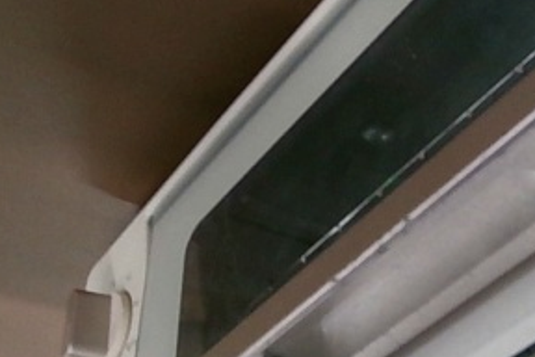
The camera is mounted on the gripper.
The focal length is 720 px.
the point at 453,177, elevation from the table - 175 mm
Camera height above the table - 254 mm
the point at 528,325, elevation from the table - 192 mm
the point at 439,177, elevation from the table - 173 mm
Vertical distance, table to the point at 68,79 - 0 mm
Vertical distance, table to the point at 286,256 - 95 mm
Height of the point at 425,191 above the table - 174 mm
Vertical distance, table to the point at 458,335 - 187 mm
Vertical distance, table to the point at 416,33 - 72 mm
